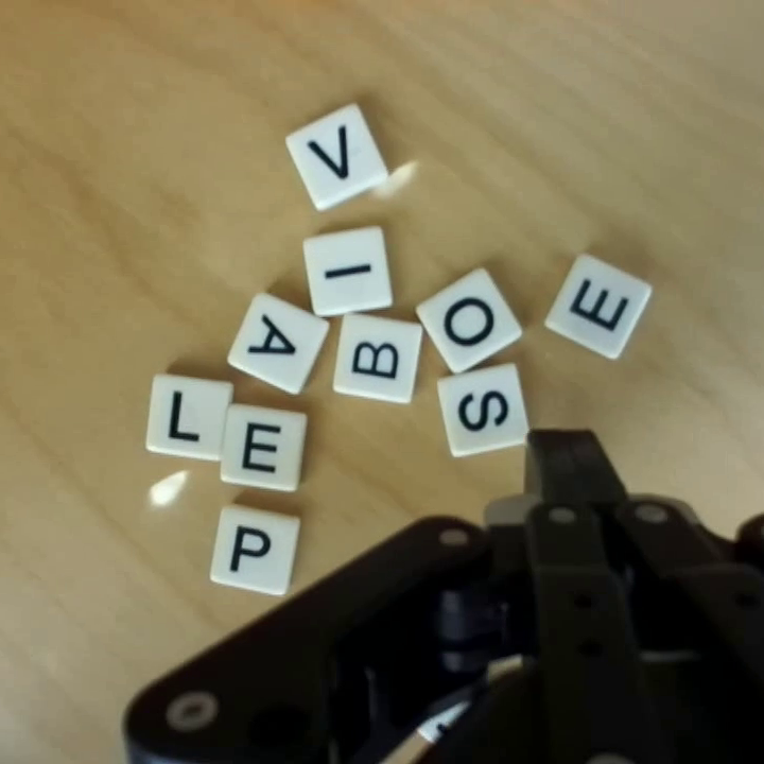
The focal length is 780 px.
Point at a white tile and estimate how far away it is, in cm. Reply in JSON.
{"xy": [603, 295], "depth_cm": 18.0}
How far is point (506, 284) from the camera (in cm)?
18.3
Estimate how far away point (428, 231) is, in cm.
18.4
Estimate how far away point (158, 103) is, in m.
0.186
